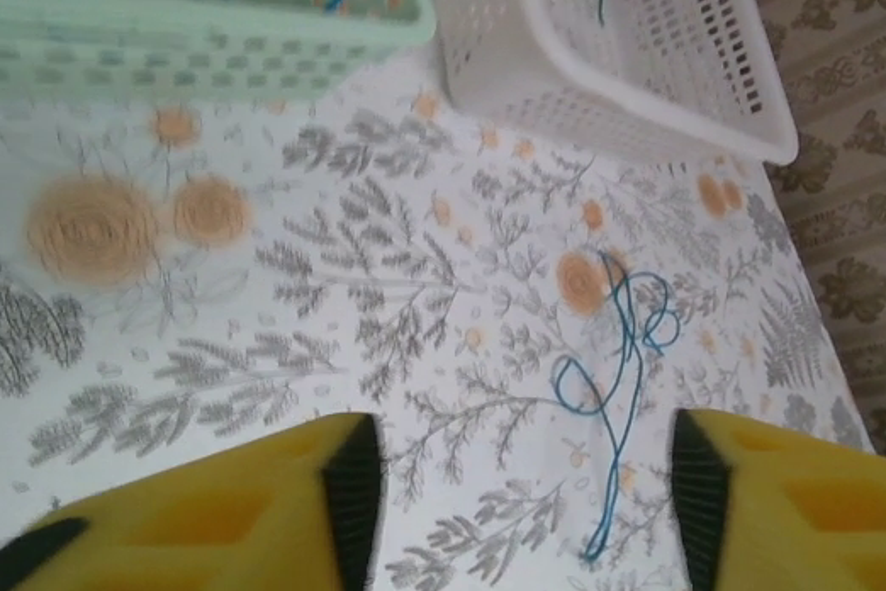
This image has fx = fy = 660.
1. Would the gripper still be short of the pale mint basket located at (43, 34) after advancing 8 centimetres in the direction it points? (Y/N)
Y.
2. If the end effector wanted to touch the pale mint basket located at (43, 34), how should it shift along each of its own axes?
Shift 14.1 centimetres left, 3.1 centimetres up and 12.4 centimetres forward.
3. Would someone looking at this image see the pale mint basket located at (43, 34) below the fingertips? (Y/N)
N.
